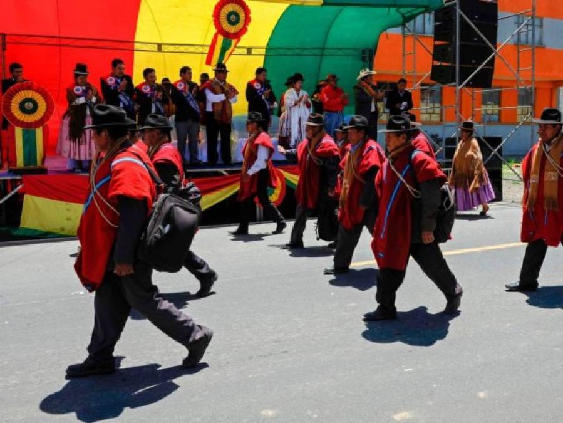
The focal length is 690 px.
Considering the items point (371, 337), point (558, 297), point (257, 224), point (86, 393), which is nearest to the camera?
point (86, 393)

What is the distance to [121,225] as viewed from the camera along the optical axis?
4.10 m

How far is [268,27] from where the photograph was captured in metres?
15.1

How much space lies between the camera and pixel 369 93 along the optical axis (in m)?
13.9

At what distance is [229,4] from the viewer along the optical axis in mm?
12633

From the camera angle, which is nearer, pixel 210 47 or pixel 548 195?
pixel 548 195

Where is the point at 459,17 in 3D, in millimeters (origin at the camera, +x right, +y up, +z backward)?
(3605, 3922, -14023)

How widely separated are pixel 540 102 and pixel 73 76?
22.7 metres

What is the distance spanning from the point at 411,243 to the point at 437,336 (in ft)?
2.54

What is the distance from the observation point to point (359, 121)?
6.86 m

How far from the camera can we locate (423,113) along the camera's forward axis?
26766 millimetres

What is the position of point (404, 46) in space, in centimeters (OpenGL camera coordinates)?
(286, 385, -1611)

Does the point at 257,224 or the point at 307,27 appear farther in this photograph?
the point at 307,27

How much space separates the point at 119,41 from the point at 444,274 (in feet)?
32.7

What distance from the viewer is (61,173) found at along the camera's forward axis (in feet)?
34.7

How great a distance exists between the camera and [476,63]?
1451cm

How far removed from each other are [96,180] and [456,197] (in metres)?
8.61

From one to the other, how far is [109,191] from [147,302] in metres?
0.74

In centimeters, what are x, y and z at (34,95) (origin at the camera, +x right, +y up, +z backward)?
(-373, 175, -1046)

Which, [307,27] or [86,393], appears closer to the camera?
[86,393]

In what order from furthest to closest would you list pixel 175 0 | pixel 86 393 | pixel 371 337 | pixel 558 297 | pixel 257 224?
1. pixel 175 0
2. pixel 257 224
3. pixel 558 297
4. pixel 371 337
5. pixel 86 393

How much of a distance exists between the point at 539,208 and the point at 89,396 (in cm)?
436

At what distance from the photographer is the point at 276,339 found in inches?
203
